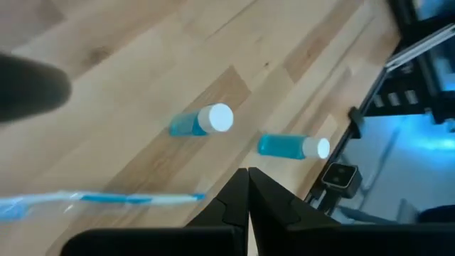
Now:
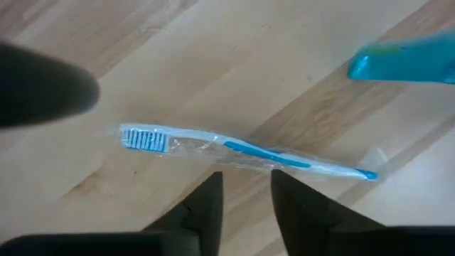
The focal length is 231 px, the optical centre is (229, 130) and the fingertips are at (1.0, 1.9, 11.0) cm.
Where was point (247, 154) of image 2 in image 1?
[103, 203]
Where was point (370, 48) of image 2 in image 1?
[178, 116]
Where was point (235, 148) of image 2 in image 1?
[91, 200]
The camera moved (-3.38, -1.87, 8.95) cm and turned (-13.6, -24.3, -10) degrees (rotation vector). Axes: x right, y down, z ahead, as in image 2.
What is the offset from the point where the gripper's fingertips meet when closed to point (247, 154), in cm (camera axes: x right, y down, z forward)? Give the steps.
Match in image 1: (103, 203)
Lens distortion: small
Corrected for the turn = (103, 203) rotated by (13.6, 24.3, 10) degrees = (209, 129)
Shift in x = 209 - 247 = -38 px
Pixels from centre = 209 - 229 = -20 px
Depth = (focal length * move right - pixels from centre * move ahead) / shift = (231 * (-3.38) - (-20) * 8.95) / (-38) = (-780.78 - (-179)) / (-38) = -601.78 / (-38) = 15.8 cm
Right of the camera = (x - centre x) * depth / focal length = (247 - 229) * 15.8 / 231 = 1.2 cm
Down from the camera = (y - centre y) * depth / focal length = (154 - 130) * 15.8 / 231 = 1.6 cm
Offset = (right, down, depth) - fingertips = (1.2, 1.6, 15.8) - (1.0, 1.9, 11.0) = (0.2, -0.3, 4.8) cm
Between the fingers? no
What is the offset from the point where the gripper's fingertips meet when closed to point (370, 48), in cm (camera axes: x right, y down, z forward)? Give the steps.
Match in image 1: (178, 116)
Lens distortion: small
Corrected for the turn = (178, 116) rotated by (13.6, 24.3, 10) degrees = (286, 58)
Shift in x = 286 - 370 = -84 px
Pixels from centre = 286 - 229 = 57 px
Depth = (focal length * move right - pixels from centre * move ahead) / shift = (231 * (-3.38) - 57 * 8.95) / (-84) = (-780.78 - 510.15) / (-84) = -1290.93 / (-84) = 15.4 cm
Right of the camera = (x - centre x) * depth / focal length = (370 - 229) * 15.4 / 231 = 9.4 cm
Down from the camera = (y - centre y) * depth / focal length = (48 - 130) * 15.4 / 231 = -5.5 cm
Offset = (right, down, depth) - fingertips = (9.4, -5.5, 15.4) - (1.0, 1.9, 11.0) = (8.4, -7.4, 4.4) cm
Between the fingers? no
